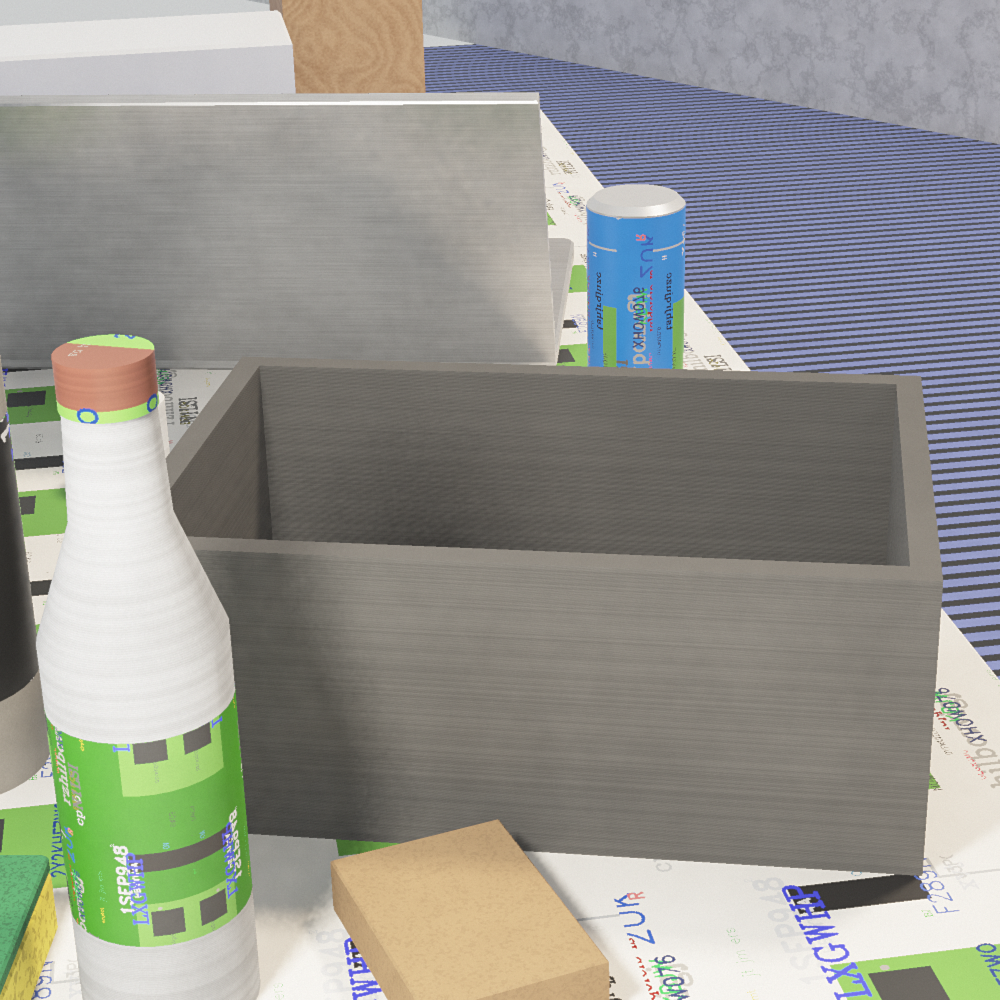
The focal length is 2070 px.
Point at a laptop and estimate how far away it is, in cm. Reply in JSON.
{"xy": [279, 227], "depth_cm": 115.1}
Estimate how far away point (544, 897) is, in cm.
71.1
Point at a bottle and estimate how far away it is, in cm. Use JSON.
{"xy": [141, 707], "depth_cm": 62.5}
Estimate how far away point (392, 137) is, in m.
1.086
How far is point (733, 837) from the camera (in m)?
0.760
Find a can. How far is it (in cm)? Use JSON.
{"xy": [635, 277], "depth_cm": 109.6}
